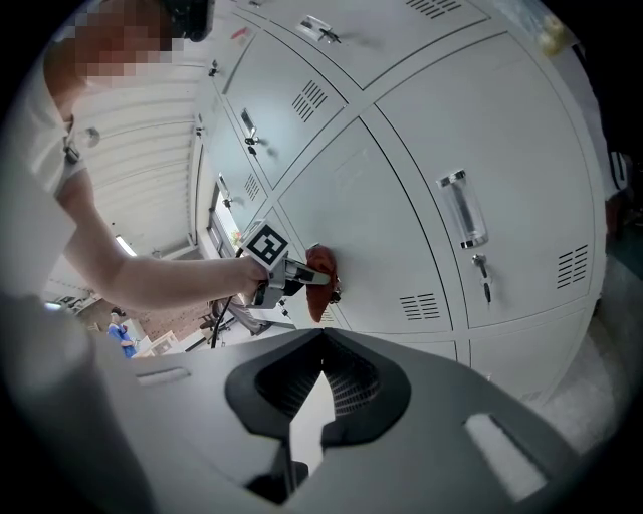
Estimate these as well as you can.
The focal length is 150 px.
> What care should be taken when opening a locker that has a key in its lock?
Turn the key gently.
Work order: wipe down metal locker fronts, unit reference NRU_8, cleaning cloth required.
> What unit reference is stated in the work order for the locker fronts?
The unit reference stated is NRU_8.
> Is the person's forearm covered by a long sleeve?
No, it is bare.
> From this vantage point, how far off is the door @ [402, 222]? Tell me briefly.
Depth: 8.4 inches.
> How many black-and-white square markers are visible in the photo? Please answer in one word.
One
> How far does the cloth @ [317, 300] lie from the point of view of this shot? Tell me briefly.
Approximately 13.5 inches.
